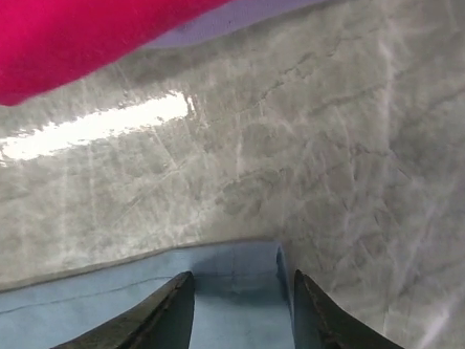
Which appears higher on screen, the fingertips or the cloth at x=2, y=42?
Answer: In the camera image, the cloth at x=2, y=42 appears higher than the fingertips.
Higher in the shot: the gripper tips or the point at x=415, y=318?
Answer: The gripper tips are higher in the shot.
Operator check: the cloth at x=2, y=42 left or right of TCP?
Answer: It's left for the cloth at x=2, y=42.
